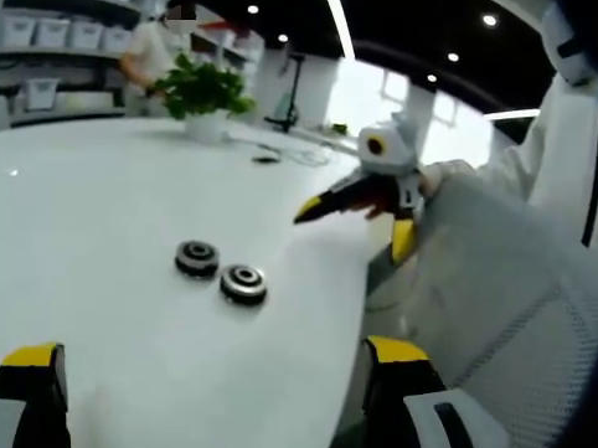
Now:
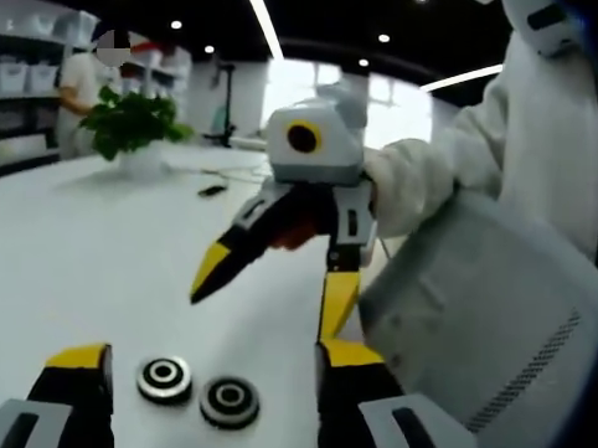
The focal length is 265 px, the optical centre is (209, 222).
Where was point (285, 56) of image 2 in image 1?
[357, 57]
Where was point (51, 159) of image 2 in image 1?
[117, 115]
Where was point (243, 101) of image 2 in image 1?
[309, 93]
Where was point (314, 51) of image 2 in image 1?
[386, 58]
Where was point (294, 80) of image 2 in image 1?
[362, 82]
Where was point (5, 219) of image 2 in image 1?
[76, 149]
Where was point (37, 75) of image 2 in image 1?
[112, 36]
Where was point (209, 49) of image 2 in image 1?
[282, 37]
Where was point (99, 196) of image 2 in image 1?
[164, 146]
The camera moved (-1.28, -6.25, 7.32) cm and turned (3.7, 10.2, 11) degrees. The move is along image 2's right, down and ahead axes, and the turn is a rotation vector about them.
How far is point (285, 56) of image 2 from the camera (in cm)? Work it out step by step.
In image 1: (357, 57)
Lens distortion: too large to triangulate
Estimated depth ≈ 425.4 cm
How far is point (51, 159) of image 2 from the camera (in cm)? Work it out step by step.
In image 1: (117, 115)
Lens distortion: too large to triangulate
Estimated depth ≈ 230.7 cm
